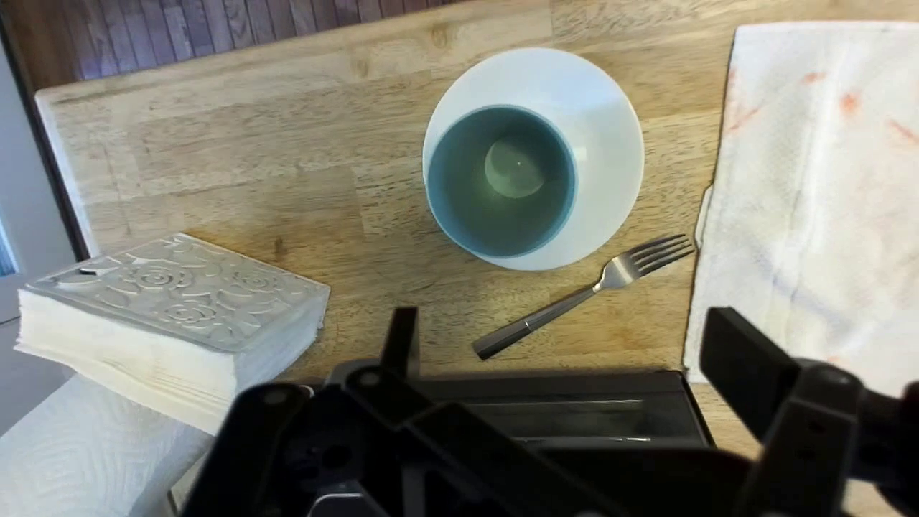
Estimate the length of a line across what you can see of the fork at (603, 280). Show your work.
Actual size ~ 20.6 cm
Endpoints: (473, 348), (687, 237)
Apparent size = sqrt((687 - 473)**2 + (348 - 237)**2) = 241 px
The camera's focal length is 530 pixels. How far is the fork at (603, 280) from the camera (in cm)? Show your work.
Distance from the camera = focal length * actual size / apparent size = 530 * 20.6 / 241 = 45.3 cm
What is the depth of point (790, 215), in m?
0.404
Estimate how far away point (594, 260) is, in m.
0.442
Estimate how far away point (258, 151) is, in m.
0.465
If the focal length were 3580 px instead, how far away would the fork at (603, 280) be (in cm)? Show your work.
Distance from the camera = focal length * actual size / apparent size = 3580 * 20.6 / 241 = 306.0 cm
